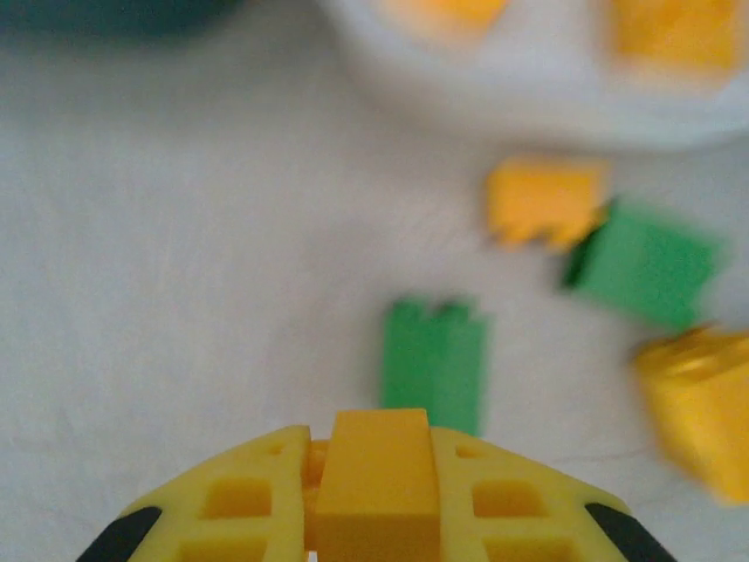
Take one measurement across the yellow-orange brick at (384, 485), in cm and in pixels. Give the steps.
True span ≈ 1.8 cm
Endpoints: (320, 485), (438, 485)
Span in the image = 438 - 320 = 118 px
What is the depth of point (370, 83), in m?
0.149
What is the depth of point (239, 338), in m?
0.151
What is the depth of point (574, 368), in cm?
15.7
